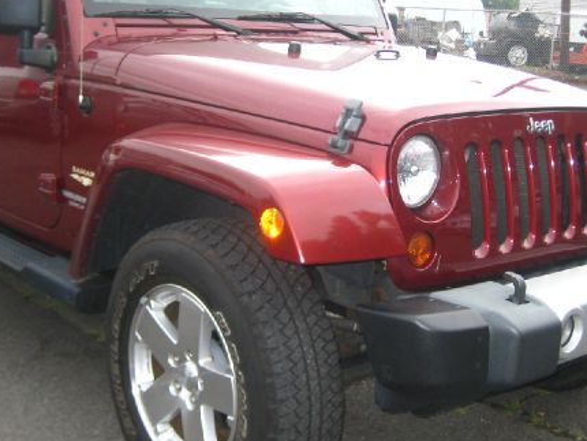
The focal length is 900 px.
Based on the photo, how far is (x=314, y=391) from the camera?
2.44 m

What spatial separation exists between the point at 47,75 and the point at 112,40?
339 millimetres

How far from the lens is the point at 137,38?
135 inches

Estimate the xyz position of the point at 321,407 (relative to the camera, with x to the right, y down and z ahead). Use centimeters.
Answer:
(7, 50, 246)

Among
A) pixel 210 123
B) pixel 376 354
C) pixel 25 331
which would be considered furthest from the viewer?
pixel 25 331

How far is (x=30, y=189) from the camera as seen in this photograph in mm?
3727

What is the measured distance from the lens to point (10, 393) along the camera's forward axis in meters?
3.66

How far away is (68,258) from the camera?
11.9 feet

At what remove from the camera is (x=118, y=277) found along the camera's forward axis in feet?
9.47

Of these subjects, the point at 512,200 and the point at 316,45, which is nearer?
the point at 512,200

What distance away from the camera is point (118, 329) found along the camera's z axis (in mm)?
2931

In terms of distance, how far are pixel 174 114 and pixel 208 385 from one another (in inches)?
36.2

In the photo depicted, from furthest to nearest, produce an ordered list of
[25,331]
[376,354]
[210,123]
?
[25,331], [210,123], [376,354]

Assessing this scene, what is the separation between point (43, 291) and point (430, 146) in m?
1.63

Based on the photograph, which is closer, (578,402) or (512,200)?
(512,200)

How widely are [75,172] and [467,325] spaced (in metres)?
1.74

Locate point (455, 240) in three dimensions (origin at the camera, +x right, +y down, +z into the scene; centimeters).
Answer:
(46, 6, 262)

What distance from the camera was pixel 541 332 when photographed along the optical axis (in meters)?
2.41

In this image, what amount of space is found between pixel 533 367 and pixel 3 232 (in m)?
2.59

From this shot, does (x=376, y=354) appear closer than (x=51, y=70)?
Yes

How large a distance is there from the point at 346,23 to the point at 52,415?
2.13m

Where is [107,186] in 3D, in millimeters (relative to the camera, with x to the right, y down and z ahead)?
(-614, -112, 2960)

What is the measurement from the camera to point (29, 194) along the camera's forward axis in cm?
375
